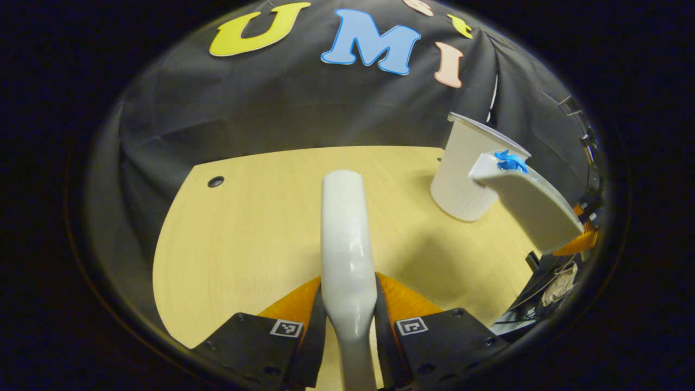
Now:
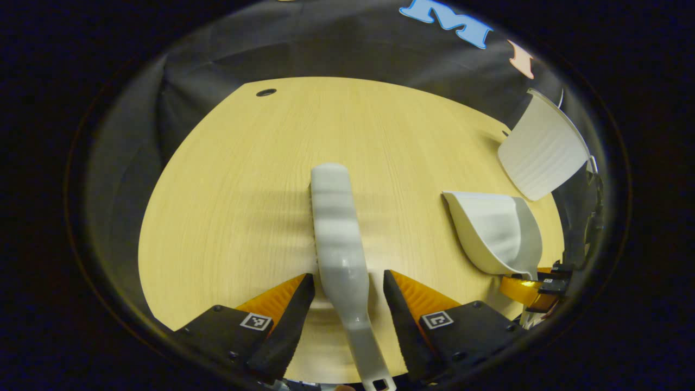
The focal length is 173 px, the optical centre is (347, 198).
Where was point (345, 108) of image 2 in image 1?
[283, 187]
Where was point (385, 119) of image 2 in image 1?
[318, 191]
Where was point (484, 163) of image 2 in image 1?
[418, 202]
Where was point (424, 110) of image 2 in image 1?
[354, 169]
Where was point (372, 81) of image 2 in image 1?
[305, 149]
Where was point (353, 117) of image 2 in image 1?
[291, 196]
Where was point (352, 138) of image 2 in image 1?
[292, 219]
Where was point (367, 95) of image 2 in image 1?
[301, 168]
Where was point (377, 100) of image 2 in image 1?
[310, 171]
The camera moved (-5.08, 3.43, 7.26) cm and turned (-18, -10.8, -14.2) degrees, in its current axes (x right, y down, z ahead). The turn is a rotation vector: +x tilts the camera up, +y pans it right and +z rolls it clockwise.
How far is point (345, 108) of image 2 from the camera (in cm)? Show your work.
In image 1: (283, 187)
Lens distortion: too large to triangulate
Depth ≈ 33.7 cm
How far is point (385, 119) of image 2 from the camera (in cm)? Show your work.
In image 1: (318, 191)
Lens distortion: too large to triangulate
Depth ≈ 32.9 cm
